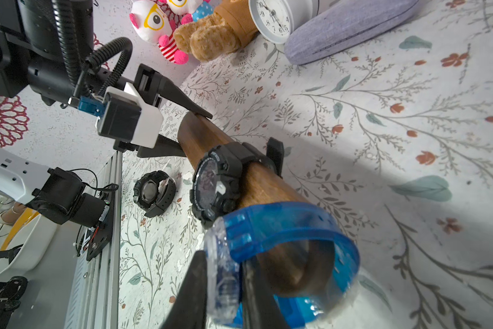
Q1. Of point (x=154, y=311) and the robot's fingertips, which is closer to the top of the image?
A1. the robot's fingertips

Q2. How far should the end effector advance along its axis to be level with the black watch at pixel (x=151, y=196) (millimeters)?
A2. 239 mm

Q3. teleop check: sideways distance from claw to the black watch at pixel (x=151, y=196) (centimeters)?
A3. 14.0 cm left

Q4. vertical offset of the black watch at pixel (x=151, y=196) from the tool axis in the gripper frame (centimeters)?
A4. 15.7 cm down

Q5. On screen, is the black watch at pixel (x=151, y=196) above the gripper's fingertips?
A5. yes

